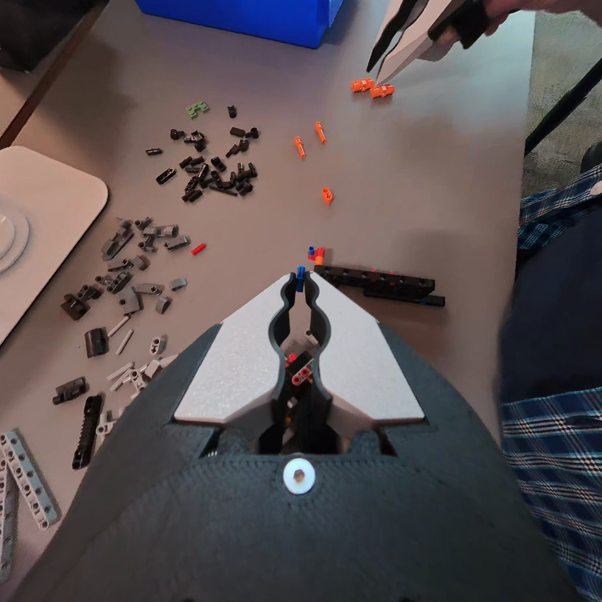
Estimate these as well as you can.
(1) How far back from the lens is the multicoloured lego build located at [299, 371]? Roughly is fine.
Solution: I'd estimate 19 centimeters.
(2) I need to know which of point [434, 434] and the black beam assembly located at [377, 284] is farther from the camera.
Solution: The black beam assembly located at [377, 284] is more distant.
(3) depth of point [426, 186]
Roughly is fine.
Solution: I'd say 26 centimeters.
